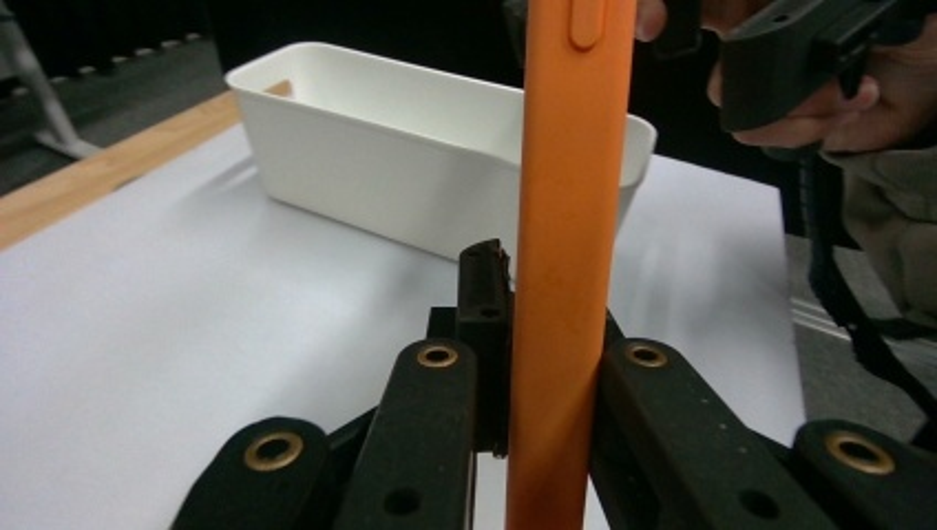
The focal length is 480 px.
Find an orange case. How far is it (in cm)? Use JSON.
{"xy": [580, 29], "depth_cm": 6.1}
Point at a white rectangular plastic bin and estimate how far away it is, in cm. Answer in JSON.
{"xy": [385, 138], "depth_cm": 28.7}
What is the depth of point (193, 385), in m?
0.253
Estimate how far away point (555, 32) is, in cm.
6.2
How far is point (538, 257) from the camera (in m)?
0.069
